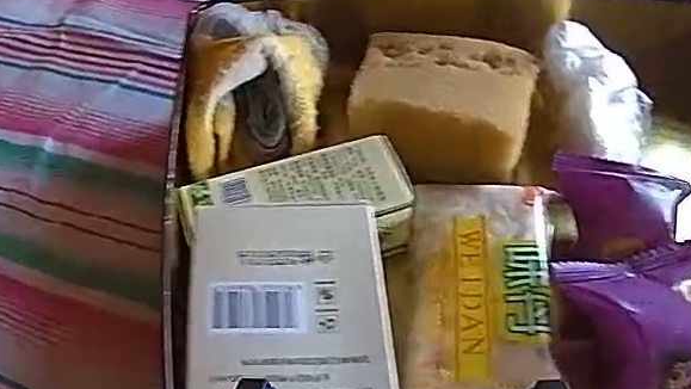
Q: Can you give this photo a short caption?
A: Snack packets and cartons beside striped fabric
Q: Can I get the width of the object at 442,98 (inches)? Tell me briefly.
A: Somewhere near 2.6 inches.
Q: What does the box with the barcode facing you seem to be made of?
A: It seems to be made of thin cardboard.
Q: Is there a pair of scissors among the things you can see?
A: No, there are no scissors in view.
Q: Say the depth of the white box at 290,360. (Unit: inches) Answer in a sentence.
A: The camera is 6.7 inches from the white box at 290,360.
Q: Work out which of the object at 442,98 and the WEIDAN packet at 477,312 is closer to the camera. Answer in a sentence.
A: The WEIDAN packet is closest.
